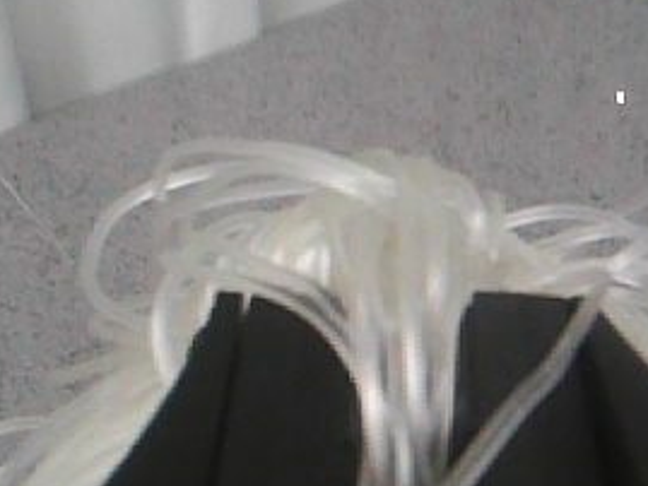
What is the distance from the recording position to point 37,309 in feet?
1.57

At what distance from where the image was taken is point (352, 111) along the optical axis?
576 millimetres

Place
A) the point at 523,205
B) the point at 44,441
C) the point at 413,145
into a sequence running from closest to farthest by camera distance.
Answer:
the point at 44,441 < the point at 523,205 < the point at 413,145

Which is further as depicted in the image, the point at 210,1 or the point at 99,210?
the point at 210,1

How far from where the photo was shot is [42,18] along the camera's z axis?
1.874 ft

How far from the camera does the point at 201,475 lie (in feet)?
0.29

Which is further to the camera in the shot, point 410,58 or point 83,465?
point 410,58

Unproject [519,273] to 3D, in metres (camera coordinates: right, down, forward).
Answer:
(0.021, 0.003, 0.125)

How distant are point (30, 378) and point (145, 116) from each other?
170 millimetres

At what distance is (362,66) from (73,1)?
14.8cm

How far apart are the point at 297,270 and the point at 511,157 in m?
0.43

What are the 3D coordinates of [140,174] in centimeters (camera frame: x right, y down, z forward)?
(-8.3, -3.1, 54.2)

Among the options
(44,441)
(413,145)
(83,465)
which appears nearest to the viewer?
(83,465)

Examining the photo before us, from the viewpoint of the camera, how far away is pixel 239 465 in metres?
0.09

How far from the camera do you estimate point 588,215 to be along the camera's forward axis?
49.3 centimetres

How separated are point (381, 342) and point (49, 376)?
1.180 ft

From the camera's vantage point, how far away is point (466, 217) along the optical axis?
127 mm

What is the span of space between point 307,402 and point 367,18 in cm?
56.9

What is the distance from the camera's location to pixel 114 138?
0.56m

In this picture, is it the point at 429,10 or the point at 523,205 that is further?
the point at 429,10

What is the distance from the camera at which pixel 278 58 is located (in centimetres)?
61.8

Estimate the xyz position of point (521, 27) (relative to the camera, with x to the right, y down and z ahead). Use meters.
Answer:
(0.108, -0.118, 0.636)

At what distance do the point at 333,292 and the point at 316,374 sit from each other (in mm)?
16
